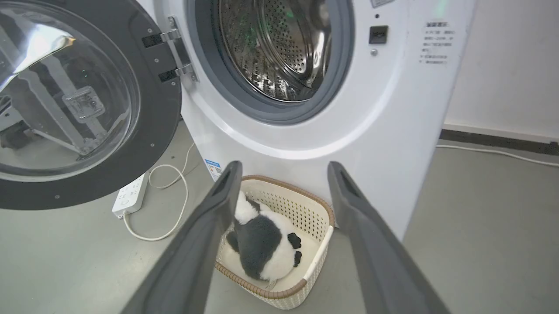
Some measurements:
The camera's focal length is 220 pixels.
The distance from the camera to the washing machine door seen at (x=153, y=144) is 50.4 cm.
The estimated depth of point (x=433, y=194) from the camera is 62.4 cm.
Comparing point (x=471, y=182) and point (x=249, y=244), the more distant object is point (x=471, y=182).
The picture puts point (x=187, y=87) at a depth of 53.8 cm.
